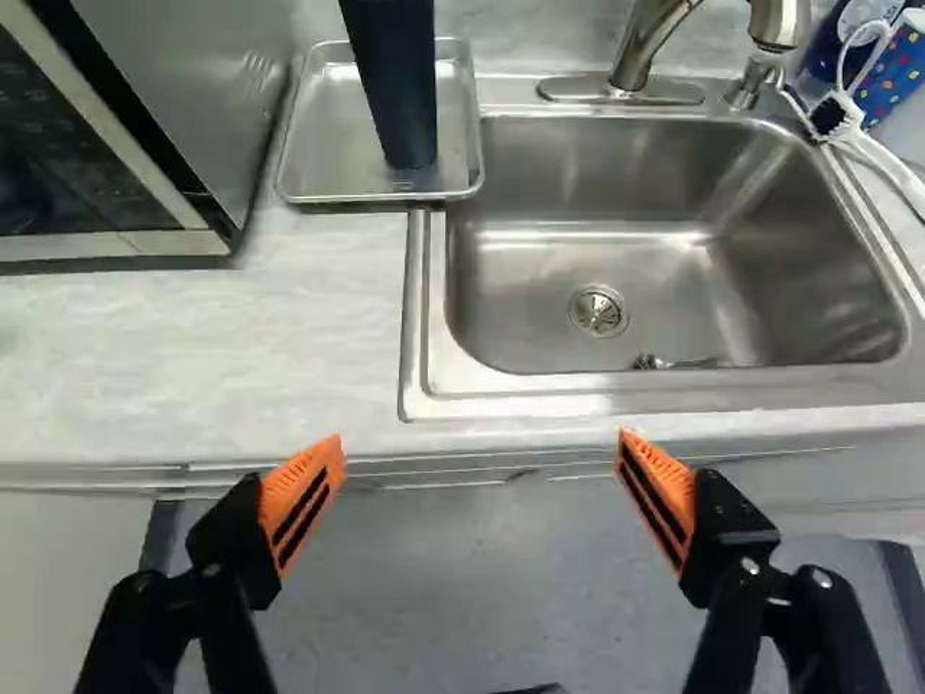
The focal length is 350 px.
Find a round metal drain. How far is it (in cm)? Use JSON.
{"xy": [597, 311], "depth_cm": 59.3}
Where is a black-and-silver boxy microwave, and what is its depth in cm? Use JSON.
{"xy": [216, 87], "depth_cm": 31.8}
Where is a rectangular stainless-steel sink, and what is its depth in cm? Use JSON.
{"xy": [526, 216], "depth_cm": 63.7}
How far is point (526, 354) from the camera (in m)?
0.55
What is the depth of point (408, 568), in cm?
101.6
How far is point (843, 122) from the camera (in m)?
0.45
